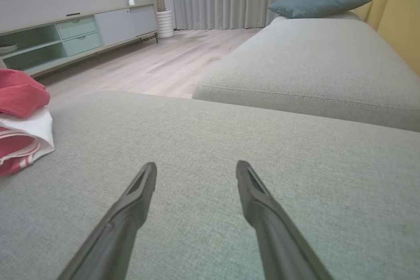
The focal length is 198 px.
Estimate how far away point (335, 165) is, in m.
0.194
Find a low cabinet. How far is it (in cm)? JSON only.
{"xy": [68, 36], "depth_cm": 183.6}
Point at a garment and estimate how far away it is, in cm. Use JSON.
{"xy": [4, 96], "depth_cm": 26.2}
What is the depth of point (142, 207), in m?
0.085
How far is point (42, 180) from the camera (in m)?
0.230
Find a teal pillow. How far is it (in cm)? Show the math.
Pixel: (319, 3)
Edges: (269, 5), (367, 4)
Size in the image = √((367 - 269)² + (5 - 4)²) = 98 px
Real size ≈ 61.2 cm
Distance = focal length × real size / size in the image = 198 × 61.2 / 98 = 123.6 cm
